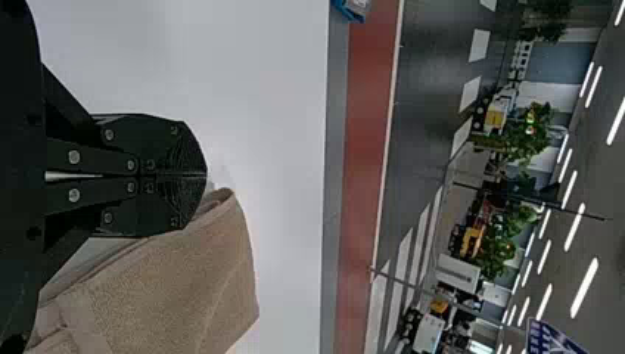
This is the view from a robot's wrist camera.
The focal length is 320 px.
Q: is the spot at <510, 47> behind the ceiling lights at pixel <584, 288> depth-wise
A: yep
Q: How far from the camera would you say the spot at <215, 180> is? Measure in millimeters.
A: 356mm
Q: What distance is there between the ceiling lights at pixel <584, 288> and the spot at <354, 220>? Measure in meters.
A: 5.375m
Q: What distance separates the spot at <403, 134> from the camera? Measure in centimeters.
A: 355.2cm
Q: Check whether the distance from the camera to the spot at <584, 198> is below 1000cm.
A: yep
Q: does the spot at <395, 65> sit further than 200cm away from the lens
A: yep
